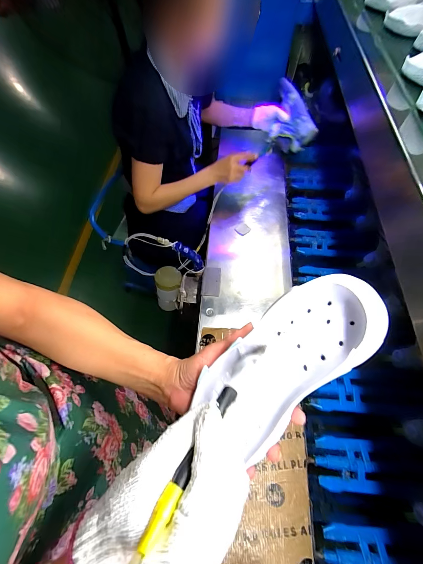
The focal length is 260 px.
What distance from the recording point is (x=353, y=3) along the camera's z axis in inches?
27.31

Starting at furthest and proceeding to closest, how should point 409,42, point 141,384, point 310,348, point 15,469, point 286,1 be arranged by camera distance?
point 286,1 > point 409,42 > point 141,384 > point 310,348 > point 15,469

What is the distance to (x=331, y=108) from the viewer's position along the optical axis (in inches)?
40.98

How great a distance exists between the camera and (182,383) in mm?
300

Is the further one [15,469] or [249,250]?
[249,250]

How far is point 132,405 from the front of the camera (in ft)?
1.493

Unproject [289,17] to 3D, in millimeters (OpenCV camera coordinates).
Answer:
(272, -926, 913)

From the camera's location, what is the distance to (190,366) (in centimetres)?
29.8

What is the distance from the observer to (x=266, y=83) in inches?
49.23

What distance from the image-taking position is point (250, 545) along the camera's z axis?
0.446m

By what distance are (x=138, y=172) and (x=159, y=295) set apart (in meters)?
0.345

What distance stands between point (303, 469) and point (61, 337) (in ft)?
1.607

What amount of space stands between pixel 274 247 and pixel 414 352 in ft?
1.357

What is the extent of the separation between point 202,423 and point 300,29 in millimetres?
1248

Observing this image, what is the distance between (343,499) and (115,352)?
29.11 inches

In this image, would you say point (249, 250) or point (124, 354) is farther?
point (249, 250)

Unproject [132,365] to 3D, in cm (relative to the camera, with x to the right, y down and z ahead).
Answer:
(-9.6, 10.1, 31.7)

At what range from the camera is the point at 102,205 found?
1.106m

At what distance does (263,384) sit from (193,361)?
0.087 meters

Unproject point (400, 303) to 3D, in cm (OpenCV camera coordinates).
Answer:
(45.9, 5.3, 63.4)

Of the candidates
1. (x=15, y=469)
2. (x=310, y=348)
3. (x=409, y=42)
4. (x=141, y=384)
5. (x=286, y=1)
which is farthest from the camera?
(x=286, y=1)

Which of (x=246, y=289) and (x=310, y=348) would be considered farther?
(x=246, y=289)

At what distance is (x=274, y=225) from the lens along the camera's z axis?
78.6 centimetres
